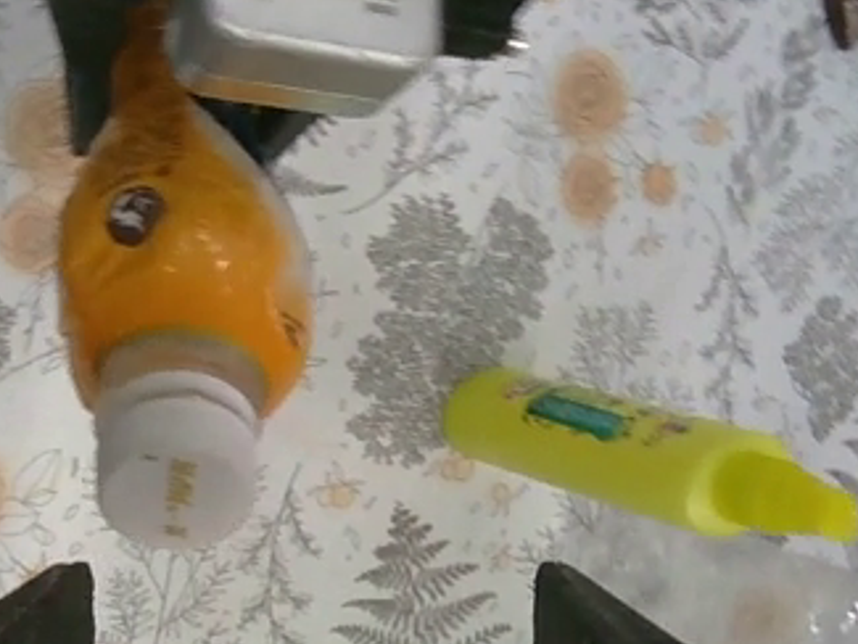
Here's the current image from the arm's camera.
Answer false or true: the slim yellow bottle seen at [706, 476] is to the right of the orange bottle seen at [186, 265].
true
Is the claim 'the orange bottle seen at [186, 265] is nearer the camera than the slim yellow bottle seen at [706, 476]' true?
yes
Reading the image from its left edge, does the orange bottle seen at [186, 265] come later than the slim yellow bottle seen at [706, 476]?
no
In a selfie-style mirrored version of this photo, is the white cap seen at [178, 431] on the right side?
yes
